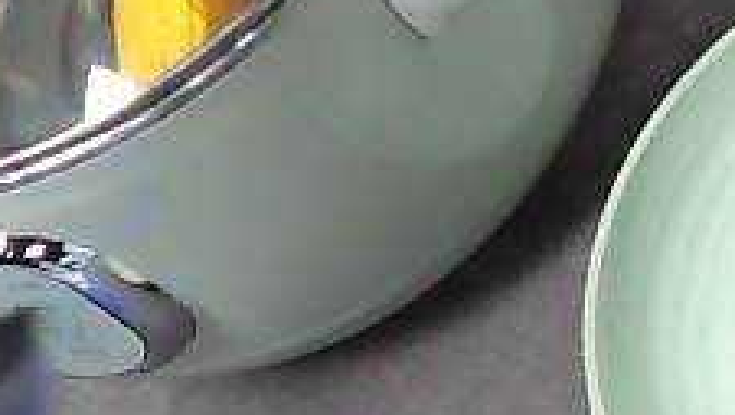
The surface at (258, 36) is 5 inches above the table.
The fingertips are 10 inches off the table.
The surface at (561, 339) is 0 inches above the table.
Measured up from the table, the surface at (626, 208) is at 1 inch.
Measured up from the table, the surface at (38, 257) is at 4 inches.
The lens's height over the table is 14 inches.
